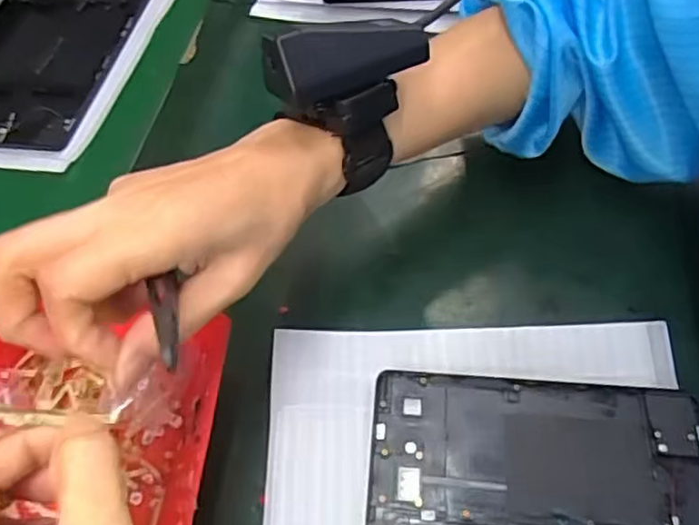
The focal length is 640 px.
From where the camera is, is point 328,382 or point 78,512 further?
point 328,382

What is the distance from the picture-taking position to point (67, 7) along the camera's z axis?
56.8 cm

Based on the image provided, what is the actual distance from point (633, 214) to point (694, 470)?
13.5cm

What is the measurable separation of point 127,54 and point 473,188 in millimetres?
312

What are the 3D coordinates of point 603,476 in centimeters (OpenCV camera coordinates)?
(11.7, 9.6, 32.1)

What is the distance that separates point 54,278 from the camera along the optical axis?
220 millimetres

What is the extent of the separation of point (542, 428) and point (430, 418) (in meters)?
0.054

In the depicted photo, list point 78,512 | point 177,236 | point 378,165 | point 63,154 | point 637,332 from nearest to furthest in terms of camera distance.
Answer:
point 78,512 → point 177,236 → point 378,165 → point 637,332 → point 63,154

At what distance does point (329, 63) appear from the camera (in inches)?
10.24

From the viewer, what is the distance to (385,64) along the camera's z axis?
0.273m

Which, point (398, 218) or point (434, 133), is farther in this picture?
point (398, 218)

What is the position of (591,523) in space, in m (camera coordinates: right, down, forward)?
(0.107, 0.113, 0.311)

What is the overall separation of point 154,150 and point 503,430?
30.3cm

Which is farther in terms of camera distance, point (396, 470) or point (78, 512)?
point (396, 470)

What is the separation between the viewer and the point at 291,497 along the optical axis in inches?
12.73

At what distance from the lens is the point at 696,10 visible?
10.16 inches

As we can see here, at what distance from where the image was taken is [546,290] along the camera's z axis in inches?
14.63

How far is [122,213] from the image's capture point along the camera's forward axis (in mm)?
230

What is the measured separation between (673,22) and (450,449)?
0.723 ft

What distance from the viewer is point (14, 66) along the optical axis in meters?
0.529

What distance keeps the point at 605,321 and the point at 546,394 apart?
0.166 feet

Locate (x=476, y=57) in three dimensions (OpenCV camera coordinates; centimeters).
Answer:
(6.4, -10.5, 31.8)

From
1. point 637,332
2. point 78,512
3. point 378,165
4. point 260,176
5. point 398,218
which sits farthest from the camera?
point 398,218
